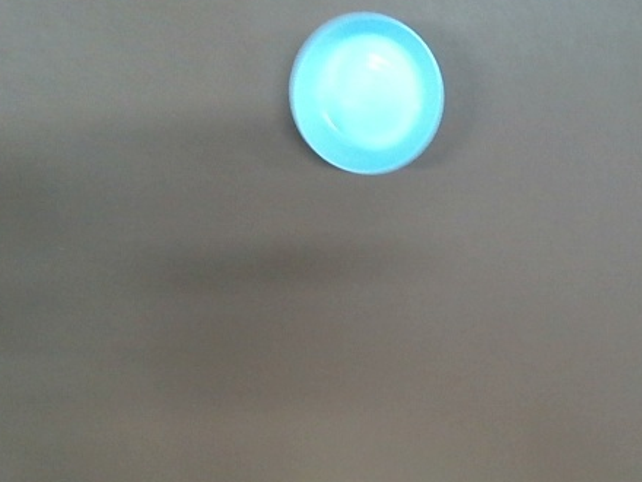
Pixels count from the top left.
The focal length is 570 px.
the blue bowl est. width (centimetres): 12.7
